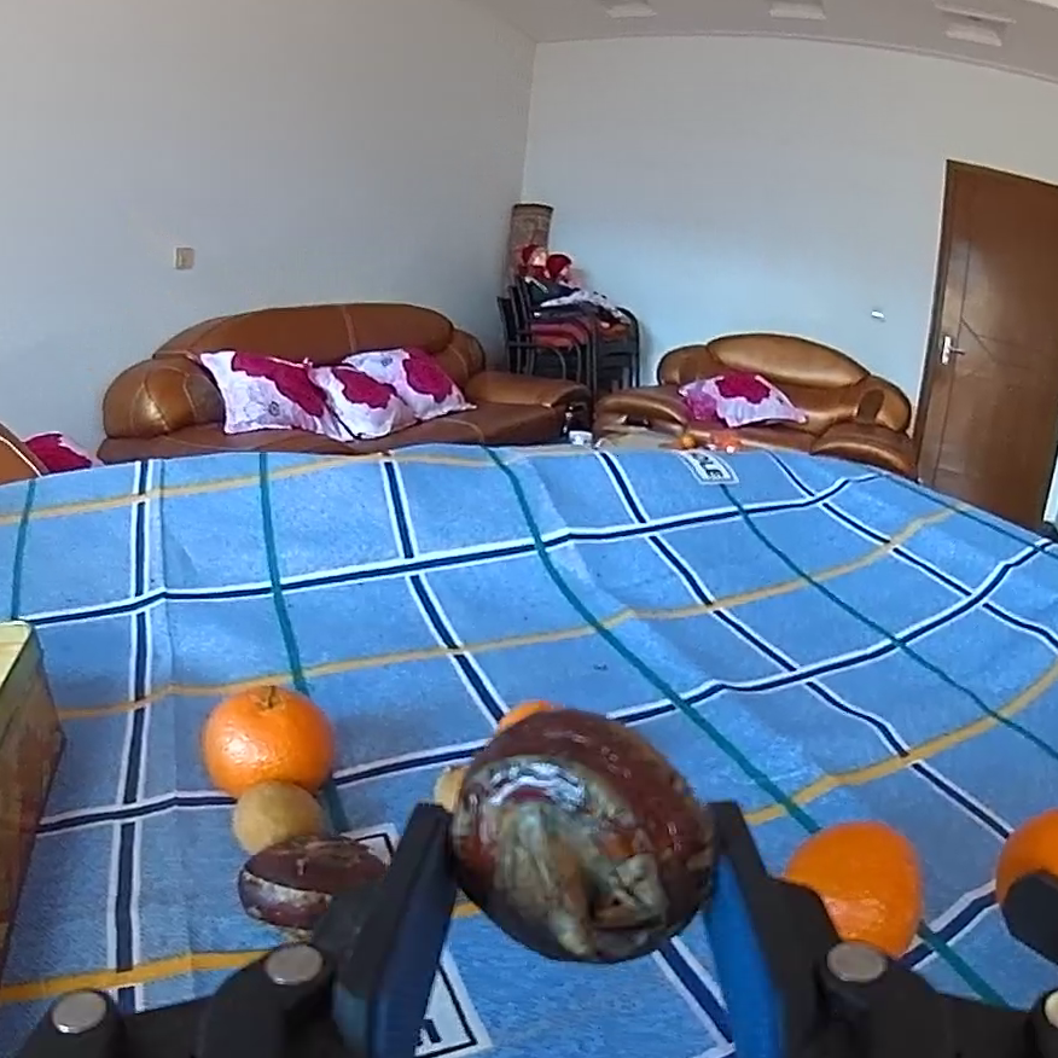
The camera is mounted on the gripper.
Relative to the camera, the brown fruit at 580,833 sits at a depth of 9.6 cm.
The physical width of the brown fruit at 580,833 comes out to 3.8 cm.
